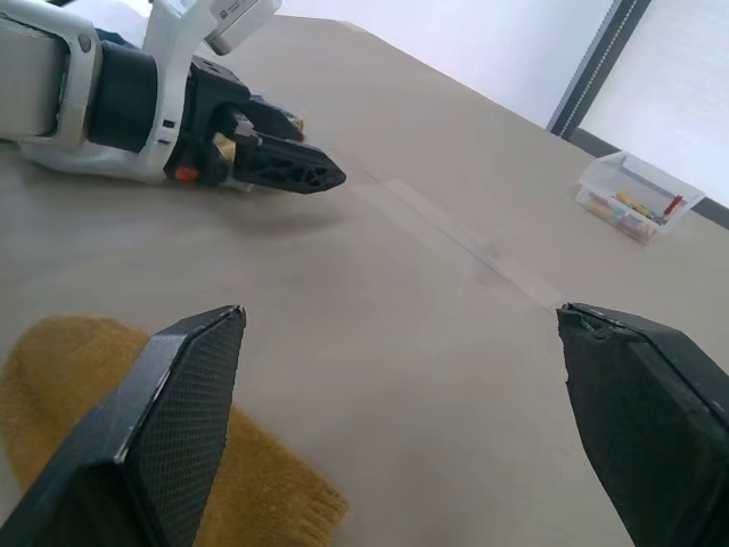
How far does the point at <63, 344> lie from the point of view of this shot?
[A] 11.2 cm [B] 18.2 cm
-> [B]
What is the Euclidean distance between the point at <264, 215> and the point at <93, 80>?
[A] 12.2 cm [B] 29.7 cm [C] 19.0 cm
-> [A]
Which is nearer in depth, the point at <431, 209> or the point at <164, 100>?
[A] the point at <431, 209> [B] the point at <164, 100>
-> [B]
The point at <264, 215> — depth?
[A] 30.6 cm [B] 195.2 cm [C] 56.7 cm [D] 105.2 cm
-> [A]
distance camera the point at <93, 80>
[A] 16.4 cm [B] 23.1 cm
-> [B]
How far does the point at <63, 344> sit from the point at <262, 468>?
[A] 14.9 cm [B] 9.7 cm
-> [B]
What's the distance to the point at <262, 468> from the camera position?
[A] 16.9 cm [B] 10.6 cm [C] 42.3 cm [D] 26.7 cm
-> [A]
